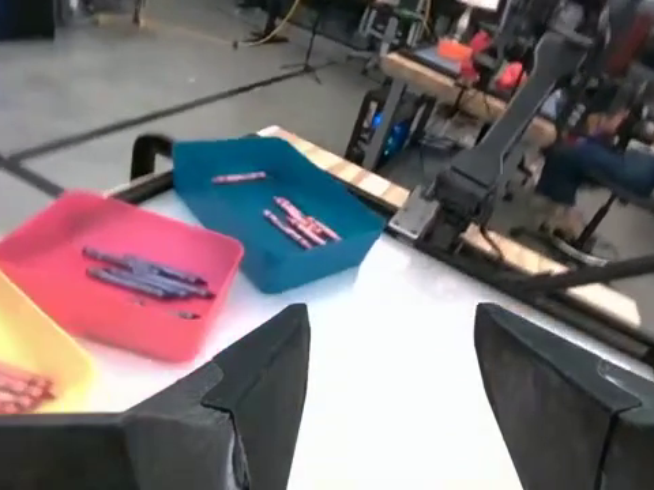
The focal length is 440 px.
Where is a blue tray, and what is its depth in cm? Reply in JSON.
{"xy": [282, 266], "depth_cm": 49.9}
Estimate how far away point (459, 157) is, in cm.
69.2
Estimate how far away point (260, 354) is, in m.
0.077
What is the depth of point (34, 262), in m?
0.427
